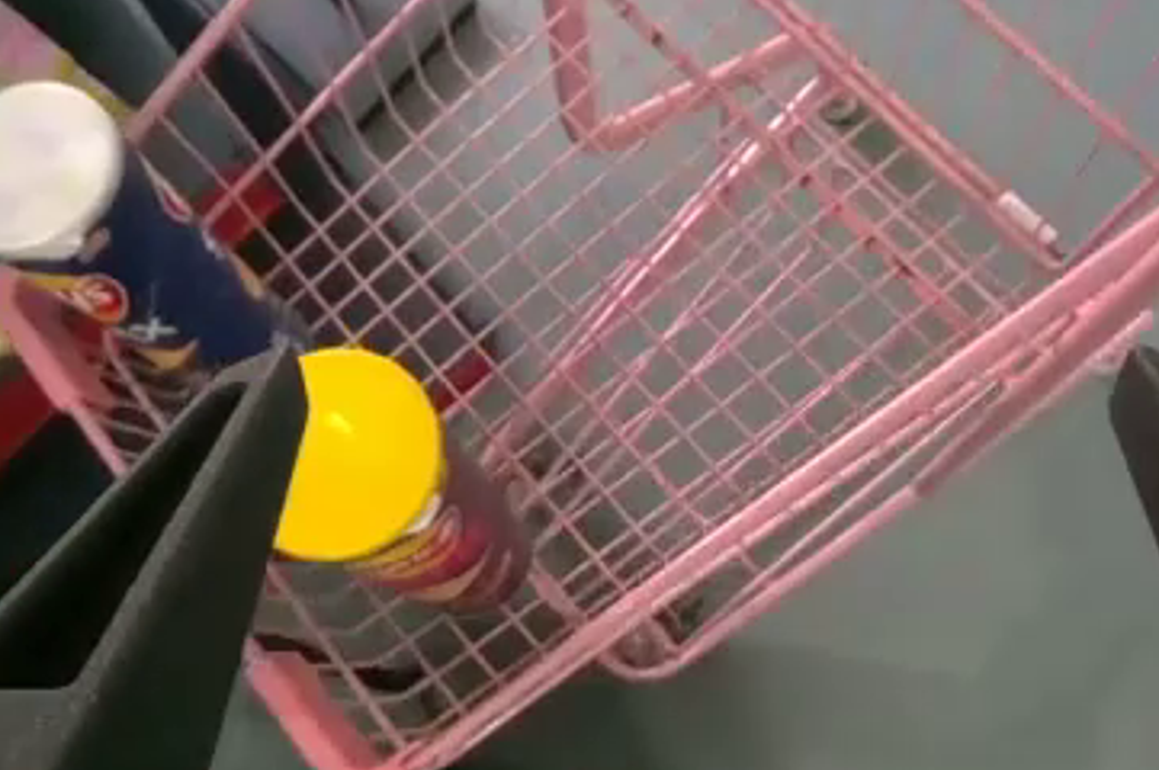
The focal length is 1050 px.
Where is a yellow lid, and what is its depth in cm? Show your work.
Location: (364, 479)
Edge pixels: (351, 557), (379, 357)
Span in the image = √((379 - 351)² + (557 - 357)²) = 202 px
True span ≈ 6.7 cm
Depth = focal length · true span / span in the image = 1050 · 6.7 / 202 = 34.8 cm
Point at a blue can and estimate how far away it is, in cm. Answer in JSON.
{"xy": [52, 200], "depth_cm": 37.8}
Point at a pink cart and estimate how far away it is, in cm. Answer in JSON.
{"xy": [1035, 113], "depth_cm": 112.5}
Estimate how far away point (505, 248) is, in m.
1.17
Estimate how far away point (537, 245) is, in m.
1.18
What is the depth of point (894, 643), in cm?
104.6
